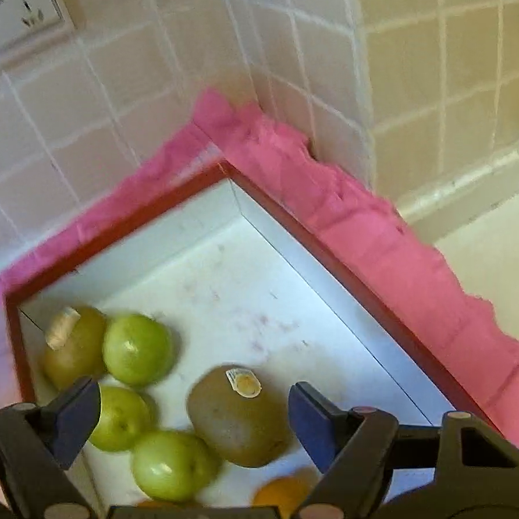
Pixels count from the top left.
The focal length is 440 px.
Measuring distance in pixels from the image's bottom edge, which of the green fruit near 137,344 or the green apple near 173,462 is closer?

The green apple.

Could the gripper sweep through the whole left half of the photo and hit the green apple?

Yes.

